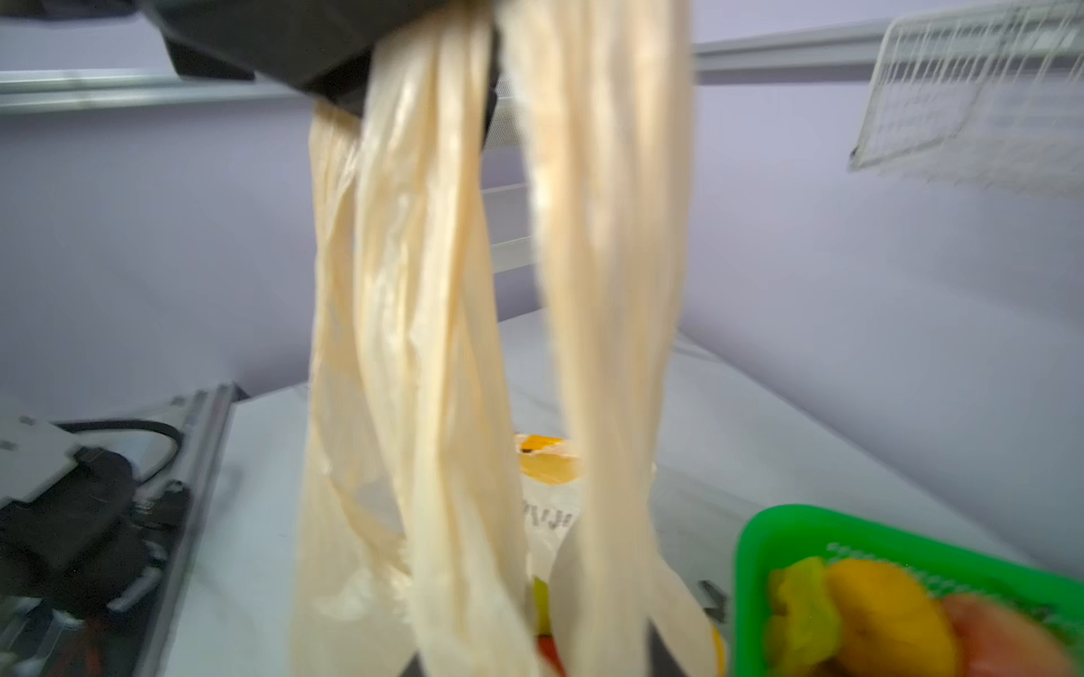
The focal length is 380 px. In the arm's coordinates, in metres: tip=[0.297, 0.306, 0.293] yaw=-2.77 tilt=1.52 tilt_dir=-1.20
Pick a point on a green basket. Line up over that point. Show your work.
Green basket: at (788, 534)
Where the gripper would land: (531, 544)
Gap right in the picture: about 0.187 m
Gap up in the picture: about 0.116 m
Picture right, in the arm's axes = (cos(yaw), sin(yaw)) = (cos(-2.77), sin(-2.77)) = (-0.932, -0.363)
Picture up, in the arm's axes = (-sin(yaw), cos(yaw)) = (0.363, -0.932)
Move = gap right * picture right + gap up * picture up = 0.187 * (-0.932, -0.363) + 0.116 * (0.363, -0.932) = (-0.132, -0.176) m
New position = tip + move = (0.297, 0.306) + (-0.132, -0.176) = (0.165, 0.130) m
Length of the move = sqrt((-0.132)^2 + (-0.176)^2) = 0.220 m
Lined up to begin with (within 0.02 m)? 0.220 >= 0.02, so no
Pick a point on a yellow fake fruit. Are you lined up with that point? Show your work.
Yellow fake fruit: at (897, 631)
Where the gripper would land: (531, 544)
Gap right in the picture: about 0.200 m
Gap up in the picture: about 0.047 m, after correcting for the viewing angle (in raw pixels, the point is below the landing spot)
Picture right, in the arm's axes = (cos(yaw), sin(yaw)) = (cos(-2.77), sin(-2.77)) = (-0.932, -0.363)
Picture up, in the arm's axes = (-sin(yaw), cos(yaw)) = (0.363, -0.932)
Move = gap right * picture right + gap up * picture up = 0.200 * (-0.932, -0.363) + 0.047 * (0.363, -0.932) = (-0.169, -0.116) m
New position = tip + move = (0.297, 0.306) + (-0.169, -0.116) = (0.128, 0.190) m
Length of the move = sqrt((-0.169)^2 + (-0.116)^2) = 0.205 m
Lined up (within 0.02 m)? 0.205 >= 0.02, so no
